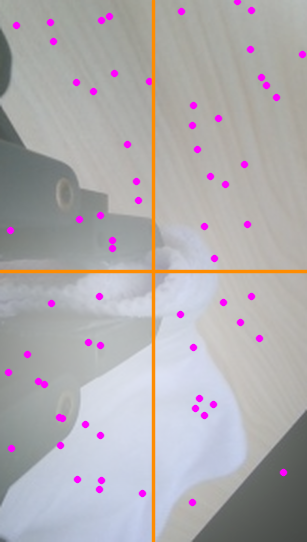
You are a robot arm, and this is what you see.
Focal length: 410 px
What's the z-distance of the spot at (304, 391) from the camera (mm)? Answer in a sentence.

Along the camera's viewing axis, the spot at (304, 391) is 464 millimetres out.

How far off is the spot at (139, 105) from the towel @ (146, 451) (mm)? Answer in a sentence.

The estimated distance from the spot at (139, 105) to the towel @ (146, 451) is 244 millimetres.

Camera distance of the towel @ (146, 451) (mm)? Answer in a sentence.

The distance between the lens and the towel @ (146, 451) is 310 millimetres.

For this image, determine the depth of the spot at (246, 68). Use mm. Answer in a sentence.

The spot at (246, 68) has a depth from the camera of 218 millimetres.

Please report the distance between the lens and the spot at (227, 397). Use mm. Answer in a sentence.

The camera sees the spot at (227, 397) at a depth of 327 millimetres.

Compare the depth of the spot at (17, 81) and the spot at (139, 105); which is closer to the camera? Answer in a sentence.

The nearer to the camera, of the spot at (17, 81) and the spot at (139, 105), is the spot at (17, 81).

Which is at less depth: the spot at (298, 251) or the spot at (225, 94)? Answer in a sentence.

From the camera's viewpoint, the closer of the spot at (298, 251) and the spot at (225, 94) is the spot at (225, 94).

